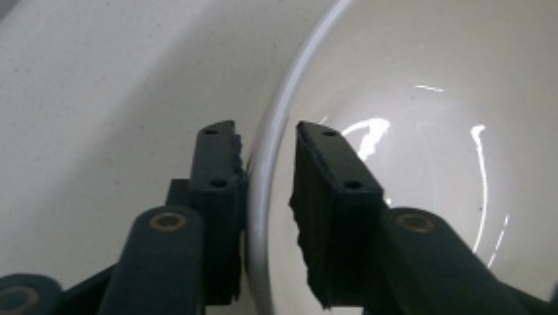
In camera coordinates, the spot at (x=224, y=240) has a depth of 0.077 metres.
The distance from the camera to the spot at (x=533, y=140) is 0.139 metres.
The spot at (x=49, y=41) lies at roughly 0.117 metres from the camera.
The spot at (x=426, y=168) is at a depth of 0.140 metres.
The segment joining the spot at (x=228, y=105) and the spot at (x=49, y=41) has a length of 0.055 metres.
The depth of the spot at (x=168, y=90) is 0.128 metres.
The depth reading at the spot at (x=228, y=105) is 0.134 metres.
